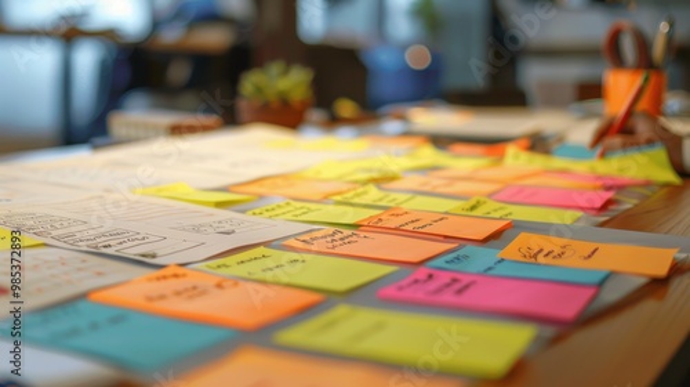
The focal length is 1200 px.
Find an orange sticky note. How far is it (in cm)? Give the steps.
Position in the image: (207, 299)
Opposite edges: (91, 293), (323, 299)
Size in pixels = sqrt((323 - 91)^2 + (299 - 293)^2) = 232 px
True size ≈ 11.7 cm
Depth = focal length * true size / size in pixels = 1200 * 11.7 / 232 = 60.5 cm
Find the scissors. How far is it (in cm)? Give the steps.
Position in the image: (617, 43)
Opposite edges: (609, 29), (647, 68)
Size in pixels = sqrt((647 - 609)^2 + (68 - 29)^2) = 54 px
True size ≈ 6.0 cm
Depth = focal length * true size / size in pixels = 1200 * 6.0 / 54 = 133.3 cm
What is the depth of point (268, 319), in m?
0.579
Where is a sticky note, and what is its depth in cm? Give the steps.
Position in the image: (414, 340)
Opposite edges: (279, 332), (525, 348)
Size in pixels = sqrt((525 - 279)^2 + (348 - 332)^2) = 247 px
True size ≈ 11.4 cm
Depth = focal length * true size / size in pixels = 1200 * 11.4 / 247 = 55.4 cm
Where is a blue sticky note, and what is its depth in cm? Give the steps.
Position in the image: (512, 267)
Opposite edges: (427, 263), (605, 278)
Size in pixels = sqrt((605 - 427)^2 + (278 - 263)^2) = 179 px
True size ≈ 10.2 cm
Depth = focal length * true size / size in pixels = 1200 * 10.2 / 179 = 68.4 cm
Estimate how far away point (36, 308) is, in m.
0.587
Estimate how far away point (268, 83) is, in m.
1.467
